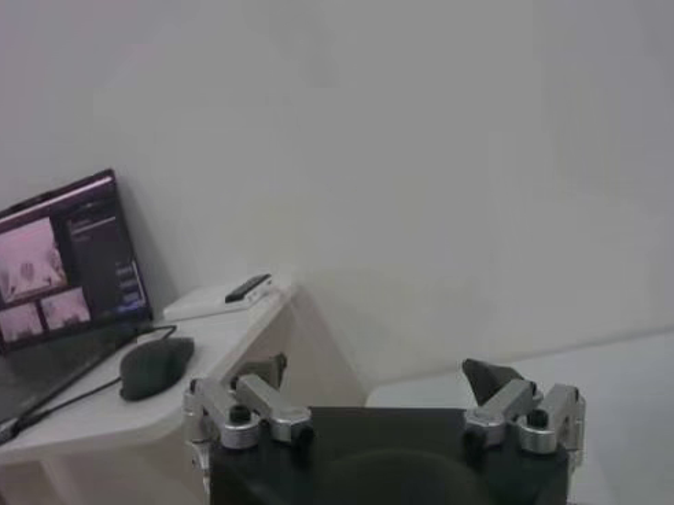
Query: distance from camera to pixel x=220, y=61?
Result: 63.6 centimetres
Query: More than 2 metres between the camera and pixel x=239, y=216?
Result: no
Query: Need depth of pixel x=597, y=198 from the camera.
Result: 55.5 centimetres
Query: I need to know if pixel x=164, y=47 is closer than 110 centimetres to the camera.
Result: yes
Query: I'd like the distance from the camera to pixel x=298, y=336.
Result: 73.0 centimetres
